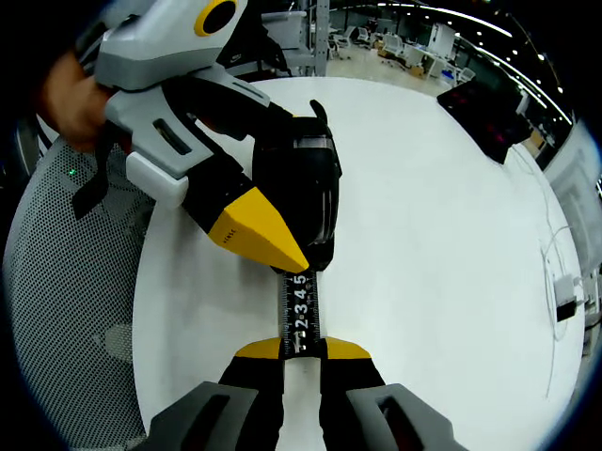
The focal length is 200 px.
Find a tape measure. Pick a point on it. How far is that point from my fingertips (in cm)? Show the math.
Where the fingertips would meet: pixel (308, 329), depth ≈ 12.5 cm
Tape measure: pixel (299, 310), depth ≈ 11.2 cm
Forward = object depth - fingertip depth = 11.2 - 12.5 = -1.3 cm
Right of the fingertips ≈ -0.6 cm
Down from the fingertips ≈ -2.0 cm
Total distance = √(forward² + right² + down²) = √((-1.3)² + (-0.6)² + (-2.0)²) = 2.5 cm
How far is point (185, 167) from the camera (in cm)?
7.7
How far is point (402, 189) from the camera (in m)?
0.184
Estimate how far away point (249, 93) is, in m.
0.116
